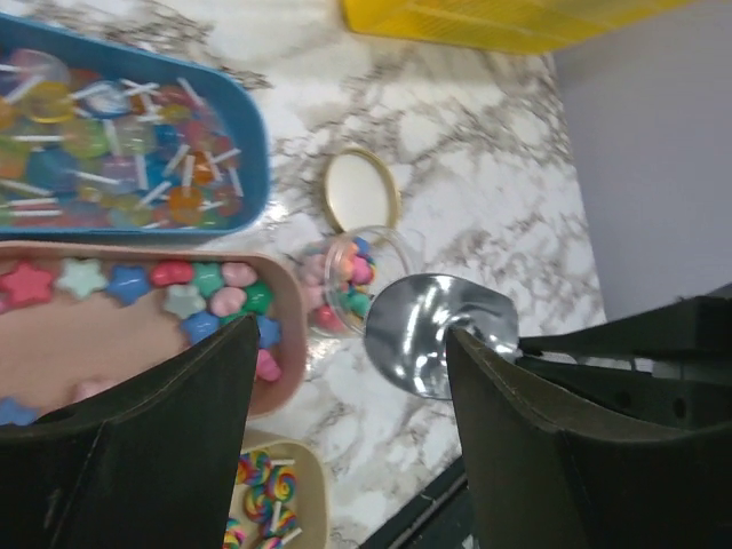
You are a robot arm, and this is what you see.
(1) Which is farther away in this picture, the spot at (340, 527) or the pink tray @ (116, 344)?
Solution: The spot at (340, 527).
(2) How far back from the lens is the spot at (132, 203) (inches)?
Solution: Around 10.2 in.
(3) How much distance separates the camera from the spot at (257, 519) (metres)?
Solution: Around 0.295 m.
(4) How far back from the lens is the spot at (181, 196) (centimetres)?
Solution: Around 27.5 cm.
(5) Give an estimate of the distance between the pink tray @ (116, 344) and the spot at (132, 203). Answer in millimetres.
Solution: Around 83 mm.
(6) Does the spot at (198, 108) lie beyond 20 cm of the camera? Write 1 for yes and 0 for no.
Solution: 1
